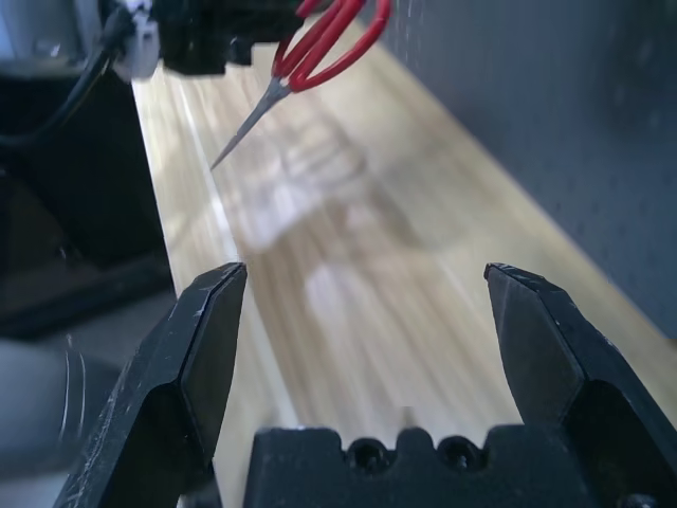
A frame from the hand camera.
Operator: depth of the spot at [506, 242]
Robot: Around 0.324 metres.
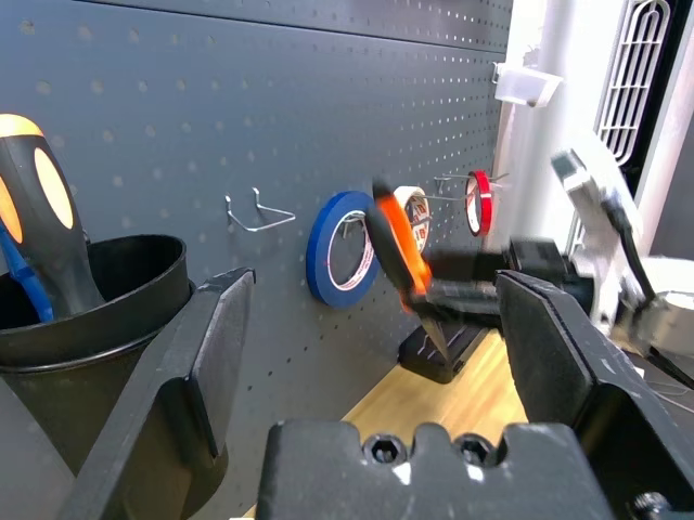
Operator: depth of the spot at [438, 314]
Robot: Around 0.285 metres.
